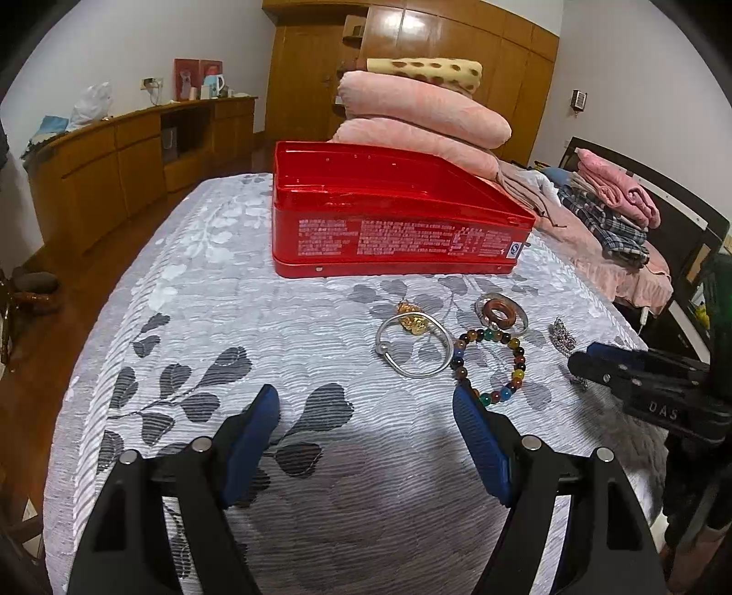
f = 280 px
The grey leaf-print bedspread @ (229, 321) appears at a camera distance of 164 mm.
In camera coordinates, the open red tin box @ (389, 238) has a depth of 206 mm.
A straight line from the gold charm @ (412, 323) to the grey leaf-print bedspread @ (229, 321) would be 120 mm long.
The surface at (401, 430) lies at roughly 130 mm from the camera.
